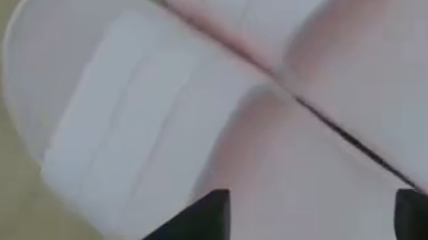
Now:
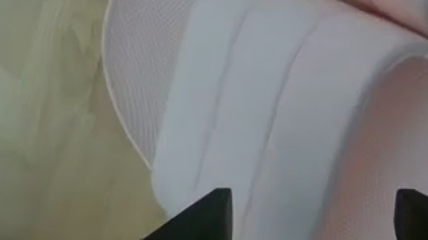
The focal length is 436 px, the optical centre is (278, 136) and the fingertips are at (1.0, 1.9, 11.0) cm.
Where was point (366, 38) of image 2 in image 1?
[237, 77]
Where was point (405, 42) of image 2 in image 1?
[262, 82]
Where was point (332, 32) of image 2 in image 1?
[214, 71]
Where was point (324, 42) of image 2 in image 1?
[207, 77]
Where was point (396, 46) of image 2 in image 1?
[256, 85]
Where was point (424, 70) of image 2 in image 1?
[271, 103]
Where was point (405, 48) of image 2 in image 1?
[262, 87]
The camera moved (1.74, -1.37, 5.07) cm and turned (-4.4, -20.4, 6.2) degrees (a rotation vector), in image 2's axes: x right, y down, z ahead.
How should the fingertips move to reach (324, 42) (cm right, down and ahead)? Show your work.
Same point in image 1: (207, 77)
Lens distortion: small
Corrected for the turn = (207, 77) rotated by (4.4, 20.4, -6.2) degrees = (356, 42)
Parallax in x = 356 - 324 = 32 px
Pixels from centre = 356 - 278 = 78 px
Depth = (focal length * move right - pixels from centre * move ahead) / parallax = (436 * 1.74 - 78 * 5.07) / 32 = (758.64 - 395.46) / 32 = 363.18 / 32 = 11.3 cm
Right of the camera = (x - centre x) * depth / focal length = (324 - 278) * 11.3 / 436 = 1.2 cm
Down from the camera = (y - centre y) * depth / focal length = (42 - 136) * 11.3 / 436 = -2.4 cm
From the fingertips = (right, down, depth) - fingertips = (1.2, -2.4, 11.3) - (1.0, 1.9, 11.0) = (0.2, -4.3, 0.3) cm
Between the fingers? no
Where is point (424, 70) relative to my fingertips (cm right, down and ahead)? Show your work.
Same point in image 1: (271, 103)
Lens distortion: small, but the shift is too small to rely on once the turn is undone
Depth ~ 15.1 cm
Right of the camera = (x - centre x) * depth / focal length = (424 - 278) * 15.1 / 436 = 5.1 cm
Down from the camera = (y - centre y) * depth / focal length = (70 - 136) * 15.1 / 436 = -2.3 cm
From the fingertips = (right, down, depth) - fingertips = (5.1, -2.3, 15.1) - (1.0, 1.9, 11.0) = (4.1, -4.2, 4.1) cm
Between the fingers? no
